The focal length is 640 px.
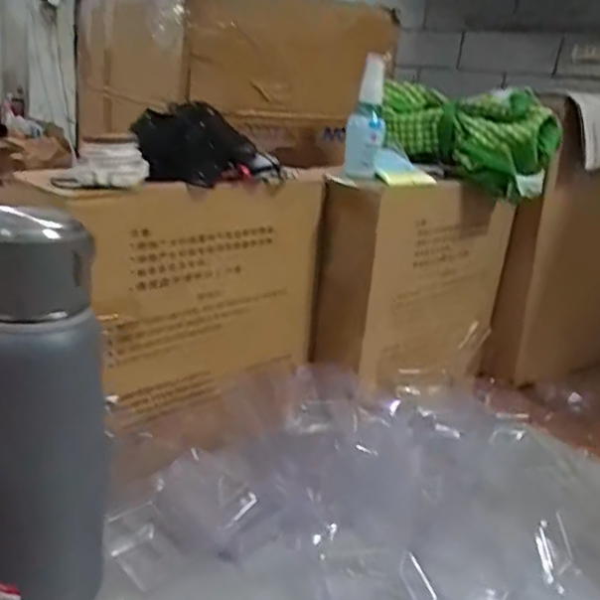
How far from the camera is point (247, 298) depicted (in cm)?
63.8

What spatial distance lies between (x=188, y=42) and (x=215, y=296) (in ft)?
1.168

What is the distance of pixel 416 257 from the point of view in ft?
2.296

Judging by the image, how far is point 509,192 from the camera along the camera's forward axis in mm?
705

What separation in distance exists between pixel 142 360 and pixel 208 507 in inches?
5.71

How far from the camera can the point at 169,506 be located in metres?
0.560

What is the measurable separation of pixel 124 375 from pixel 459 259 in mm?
417

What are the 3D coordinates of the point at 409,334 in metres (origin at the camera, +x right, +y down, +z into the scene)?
(0.128, 0.040, 0.745)

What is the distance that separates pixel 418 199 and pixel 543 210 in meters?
0.232

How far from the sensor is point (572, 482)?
0.650m

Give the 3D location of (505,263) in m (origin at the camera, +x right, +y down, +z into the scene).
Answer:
(0.269, -0.048, 0.840)

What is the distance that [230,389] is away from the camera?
66.2cm

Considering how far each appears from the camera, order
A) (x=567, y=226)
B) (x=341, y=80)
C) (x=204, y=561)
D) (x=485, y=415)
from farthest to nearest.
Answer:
(x=341, y=80), (x=567, y=226), (x=485, y=415), (x=204, y=561)

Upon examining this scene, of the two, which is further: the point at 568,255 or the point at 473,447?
the point at 568,255

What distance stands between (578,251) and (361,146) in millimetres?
393

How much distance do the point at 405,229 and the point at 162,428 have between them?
316mm

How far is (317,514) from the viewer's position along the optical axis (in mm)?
540

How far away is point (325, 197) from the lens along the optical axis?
677mm

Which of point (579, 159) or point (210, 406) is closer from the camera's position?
point (210, 406)

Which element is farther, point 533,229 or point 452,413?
point 533,229

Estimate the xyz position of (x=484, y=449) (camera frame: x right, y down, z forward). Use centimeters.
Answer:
(19.1, 15.5, 66.6)

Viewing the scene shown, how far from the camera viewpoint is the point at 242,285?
0.629 meters

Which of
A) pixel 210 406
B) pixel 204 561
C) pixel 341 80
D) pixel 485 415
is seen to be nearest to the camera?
pixel 204 561
